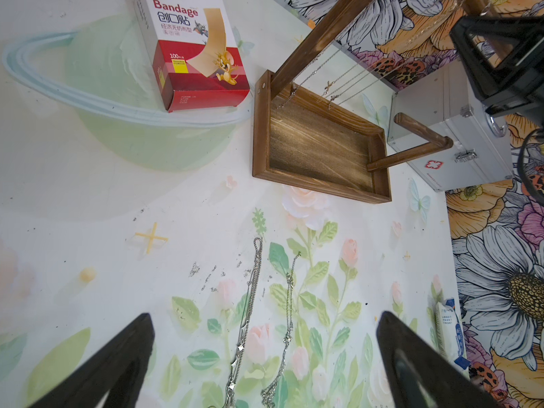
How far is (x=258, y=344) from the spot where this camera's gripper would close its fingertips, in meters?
0.241

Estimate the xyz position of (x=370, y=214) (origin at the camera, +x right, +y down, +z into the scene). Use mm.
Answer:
(205, 20, 483)

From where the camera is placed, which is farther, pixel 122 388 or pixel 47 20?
pixel 47 20

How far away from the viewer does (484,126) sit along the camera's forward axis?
0.481m

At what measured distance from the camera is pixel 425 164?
1.934ft

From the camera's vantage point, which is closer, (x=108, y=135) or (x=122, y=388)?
(x=122, y=388)

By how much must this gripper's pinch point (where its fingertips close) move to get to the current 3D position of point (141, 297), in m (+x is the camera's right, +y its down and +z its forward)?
(-0.135, 0.044, 0.144)

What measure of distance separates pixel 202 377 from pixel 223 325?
52 millimetres

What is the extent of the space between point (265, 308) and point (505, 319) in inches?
28.34

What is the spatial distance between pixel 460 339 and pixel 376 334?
0.618 metres

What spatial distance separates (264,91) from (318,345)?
0.370 meters

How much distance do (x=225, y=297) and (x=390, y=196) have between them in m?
0.366

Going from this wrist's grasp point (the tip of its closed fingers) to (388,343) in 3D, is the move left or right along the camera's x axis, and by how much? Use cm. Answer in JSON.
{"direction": "right", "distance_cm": 4.7}

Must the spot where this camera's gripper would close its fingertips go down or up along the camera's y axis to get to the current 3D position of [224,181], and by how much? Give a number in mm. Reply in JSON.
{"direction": "up", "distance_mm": 77}

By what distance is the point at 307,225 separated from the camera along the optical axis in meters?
0.382

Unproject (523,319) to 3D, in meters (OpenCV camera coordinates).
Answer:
(0.639, 0.275, 0.601)

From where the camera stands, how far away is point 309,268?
1.215 feet

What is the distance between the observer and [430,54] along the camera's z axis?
57.2 cm

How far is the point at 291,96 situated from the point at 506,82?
0.240 metres

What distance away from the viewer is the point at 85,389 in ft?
0.204

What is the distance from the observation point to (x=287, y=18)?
1.439 ft

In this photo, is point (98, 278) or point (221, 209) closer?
point (98, 278)

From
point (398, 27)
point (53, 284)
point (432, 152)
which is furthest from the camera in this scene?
point (398, 27)

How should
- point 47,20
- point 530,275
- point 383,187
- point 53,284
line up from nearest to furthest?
point 53,284 < point 47,20 < point 383,187 < point 530,275

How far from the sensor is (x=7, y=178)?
0.198 m

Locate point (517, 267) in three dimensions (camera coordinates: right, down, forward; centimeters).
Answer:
(65.1, 15.7, 62.2)

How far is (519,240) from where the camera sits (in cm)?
62.5
